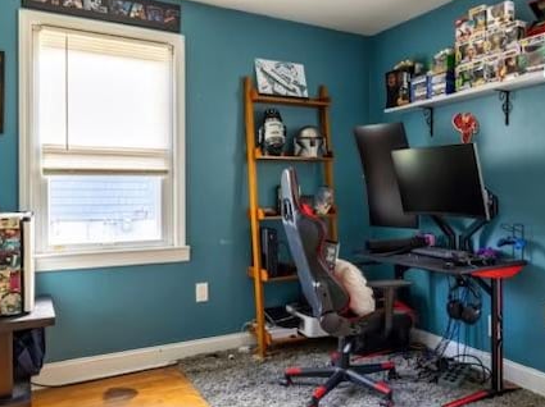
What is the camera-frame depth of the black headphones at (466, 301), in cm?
310.2
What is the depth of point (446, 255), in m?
3.049
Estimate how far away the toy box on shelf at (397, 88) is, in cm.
371.1
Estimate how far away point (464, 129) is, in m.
3.277
